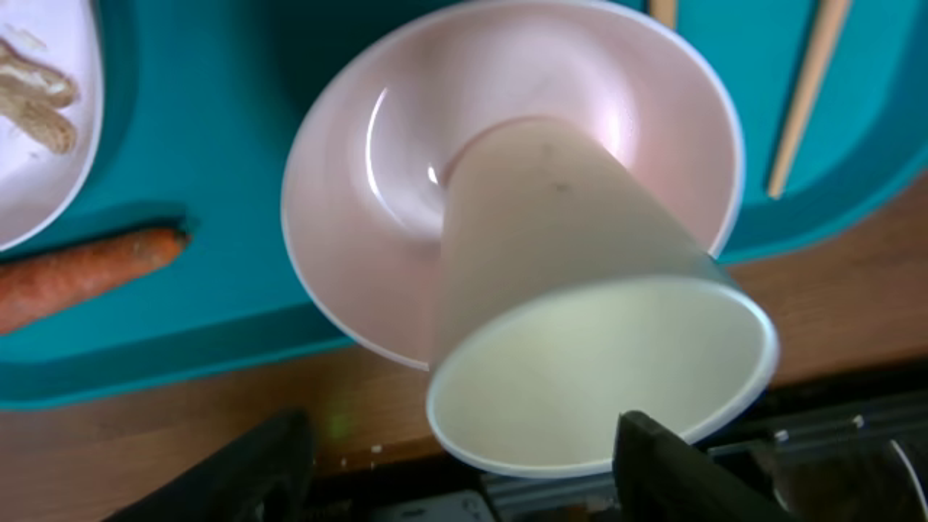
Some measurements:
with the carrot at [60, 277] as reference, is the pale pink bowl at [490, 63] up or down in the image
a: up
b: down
a: up
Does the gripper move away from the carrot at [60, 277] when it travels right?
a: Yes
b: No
a: Yes
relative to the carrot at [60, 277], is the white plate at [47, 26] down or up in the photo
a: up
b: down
a: up
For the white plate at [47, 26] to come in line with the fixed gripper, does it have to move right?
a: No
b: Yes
b: Yes
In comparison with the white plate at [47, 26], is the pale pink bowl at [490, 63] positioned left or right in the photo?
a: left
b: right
b: right
